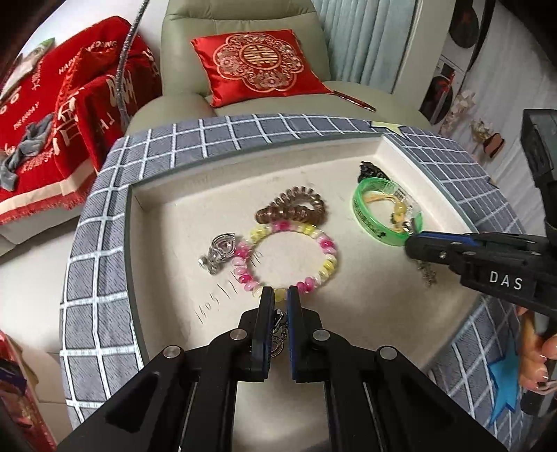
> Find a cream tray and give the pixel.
(163, 216)
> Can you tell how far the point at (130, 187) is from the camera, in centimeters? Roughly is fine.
14 centimetres
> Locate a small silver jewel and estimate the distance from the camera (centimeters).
(278, 334), 12 centimetres
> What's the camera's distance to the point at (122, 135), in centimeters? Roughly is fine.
47 centimetres
